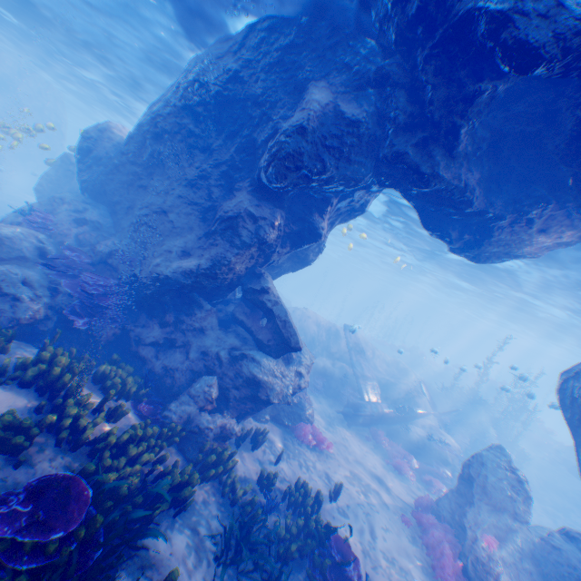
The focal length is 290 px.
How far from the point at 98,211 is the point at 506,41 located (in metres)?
14.8

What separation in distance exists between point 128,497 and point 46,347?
4396 mm

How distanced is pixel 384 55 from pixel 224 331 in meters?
9.53

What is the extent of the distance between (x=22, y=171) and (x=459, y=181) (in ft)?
153

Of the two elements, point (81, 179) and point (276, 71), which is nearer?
point (276, 71)

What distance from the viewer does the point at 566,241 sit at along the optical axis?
9.42m

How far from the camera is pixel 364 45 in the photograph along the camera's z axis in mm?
8008

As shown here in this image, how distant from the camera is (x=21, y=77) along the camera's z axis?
1256 inches

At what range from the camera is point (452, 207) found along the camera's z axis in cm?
870

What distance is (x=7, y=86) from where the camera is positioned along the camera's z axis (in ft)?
102

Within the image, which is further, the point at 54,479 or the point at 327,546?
the point at 327,546

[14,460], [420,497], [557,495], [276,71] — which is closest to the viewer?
[14,460]

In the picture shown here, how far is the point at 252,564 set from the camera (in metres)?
5.99

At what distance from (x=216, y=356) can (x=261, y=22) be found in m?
10.6

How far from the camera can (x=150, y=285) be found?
9.30 metres

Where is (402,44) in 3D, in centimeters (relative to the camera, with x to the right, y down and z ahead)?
(261, -573, 675)

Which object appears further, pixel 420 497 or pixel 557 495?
pixel 557 495

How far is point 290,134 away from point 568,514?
2876cm

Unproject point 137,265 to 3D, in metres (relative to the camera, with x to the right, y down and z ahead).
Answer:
(-5.71, -0.93, 10.84)

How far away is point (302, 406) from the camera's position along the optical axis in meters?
12.7

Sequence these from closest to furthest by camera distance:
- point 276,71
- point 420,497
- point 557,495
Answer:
point 276,71
point 420,497
point 557,495

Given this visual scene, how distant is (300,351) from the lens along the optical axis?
11.7 meters

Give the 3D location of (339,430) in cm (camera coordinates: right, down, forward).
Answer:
(267, 756, 1566)
